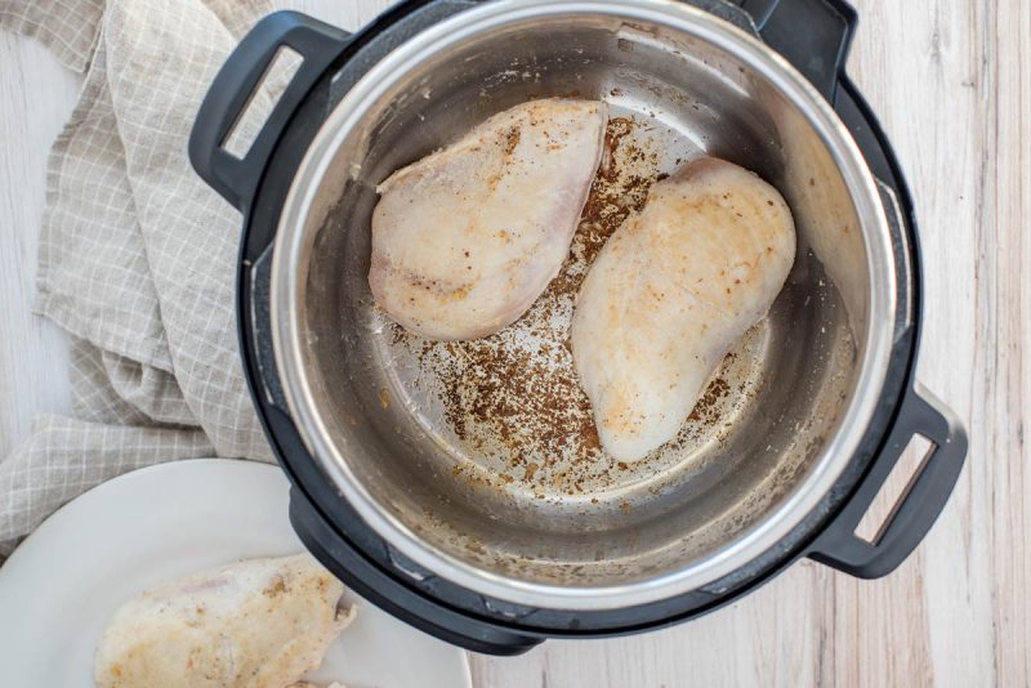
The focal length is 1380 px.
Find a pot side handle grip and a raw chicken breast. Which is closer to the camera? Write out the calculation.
Pot side handle grip: at (241, 93), depth ≈ 50.9 cm
Raw chicken breast: at (675, 298), depth ≈ 57.1 cm
Compare the depths: 50.9 < 57.1
Closer: pot side handle grip
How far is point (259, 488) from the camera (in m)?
0.611
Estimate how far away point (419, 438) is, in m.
0.623
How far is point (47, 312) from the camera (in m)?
0.633
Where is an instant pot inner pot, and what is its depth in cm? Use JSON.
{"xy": [460, 391], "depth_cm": 62.7}
